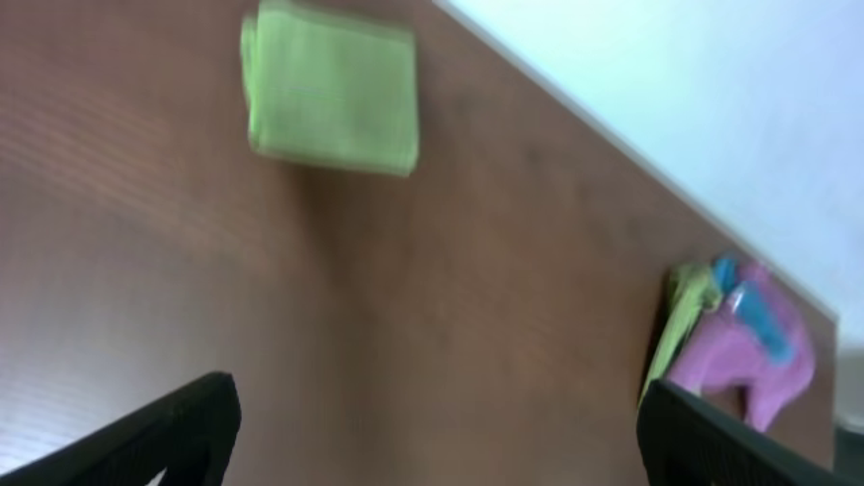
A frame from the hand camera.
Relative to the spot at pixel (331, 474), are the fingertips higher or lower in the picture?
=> Higher.
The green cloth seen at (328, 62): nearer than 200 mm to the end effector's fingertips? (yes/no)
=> No.
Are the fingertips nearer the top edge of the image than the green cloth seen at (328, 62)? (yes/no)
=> No.
